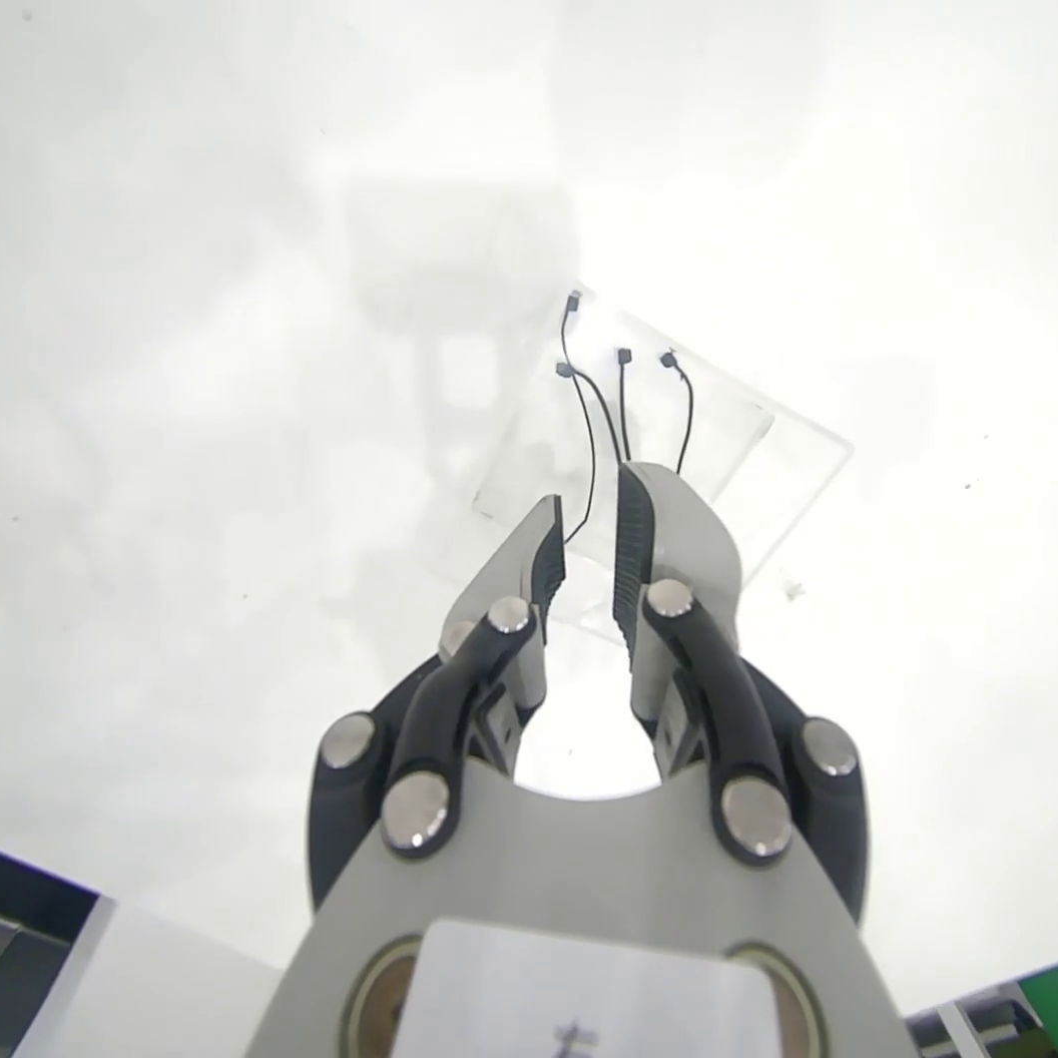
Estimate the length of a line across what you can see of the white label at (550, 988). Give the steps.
True size: about 3.5 cm
Edges: (410, 988), (771, 988)
Size in the image = 771 - 410 = 361 px
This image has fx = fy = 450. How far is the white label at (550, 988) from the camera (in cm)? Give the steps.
Distance = focal length * true size / size in the image = 450 * 3.5 / 361 = 4.4 cm
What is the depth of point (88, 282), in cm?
13.2
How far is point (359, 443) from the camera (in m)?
0.157
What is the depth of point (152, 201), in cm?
12.6
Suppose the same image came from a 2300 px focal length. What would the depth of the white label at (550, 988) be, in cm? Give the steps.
Distance = focal length * true size / size in the image = 2300 * 3.5 / 361 = 22.3 cm
